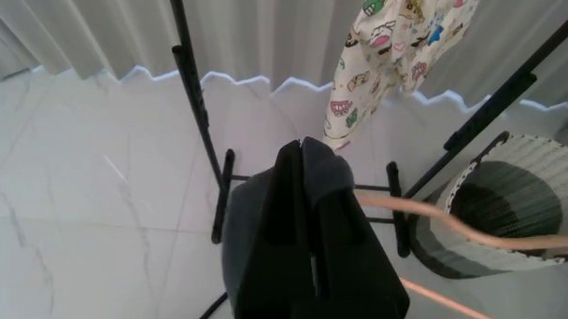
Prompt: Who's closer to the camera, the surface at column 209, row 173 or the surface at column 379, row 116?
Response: surface at column 209, row 173

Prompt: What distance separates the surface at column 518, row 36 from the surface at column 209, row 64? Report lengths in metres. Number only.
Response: 1.34

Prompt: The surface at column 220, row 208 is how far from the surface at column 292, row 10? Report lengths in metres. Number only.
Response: 0.84

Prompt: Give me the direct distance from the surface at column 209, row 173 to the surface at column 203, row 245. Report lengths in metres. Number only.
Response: 0.31

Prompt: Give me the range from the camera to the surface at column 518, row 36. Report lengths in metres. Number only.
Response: 1.24

